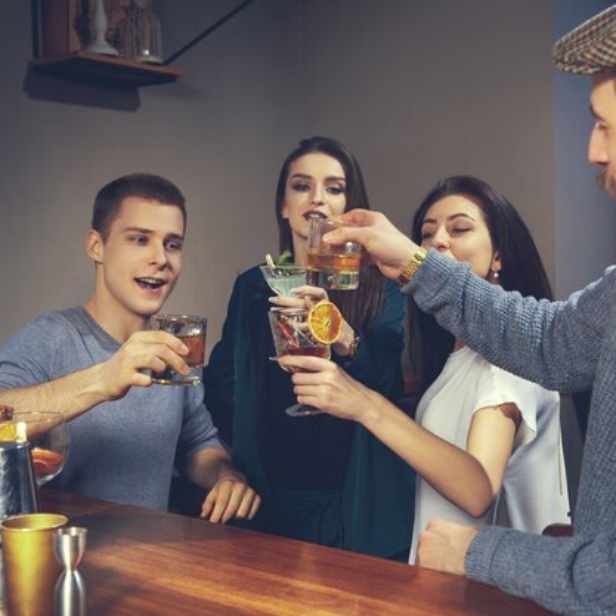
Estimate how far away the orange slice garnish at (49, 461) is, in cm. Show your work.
Endpoints: (31, 460), (63, 460)
Physical span ≈ 5.5 cm
Span in the image = 63 - 31 = 32 px
Focal length ≈ 900 px
Distance from the camera = focal length * physical span / span in the image = 900 * 5.5 / 32 = 154.7 cm
